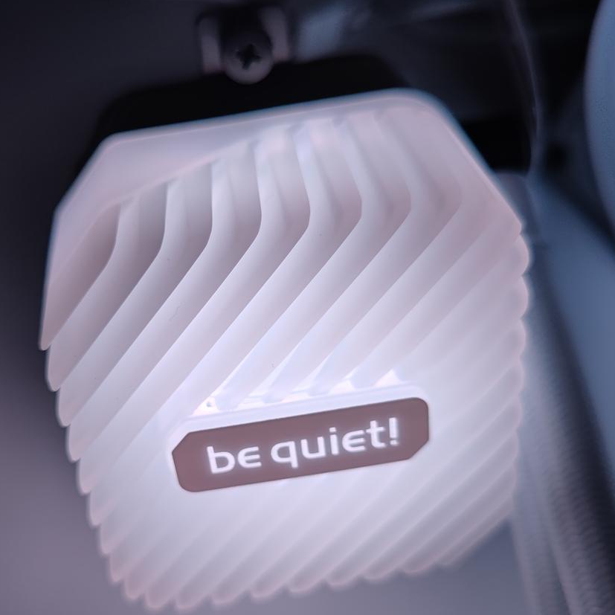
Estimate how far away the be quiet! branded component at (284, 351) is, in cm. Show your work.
Edges: (284, 108), (284, 593)
True size ≈ 8.6 cm
Size in pixels = 593 - 108 = 485 px
Focal length ≈ 810 px
Depth = focal length * true size / size in pixels = 810 * 8.6 / 485 = 14.4 cm
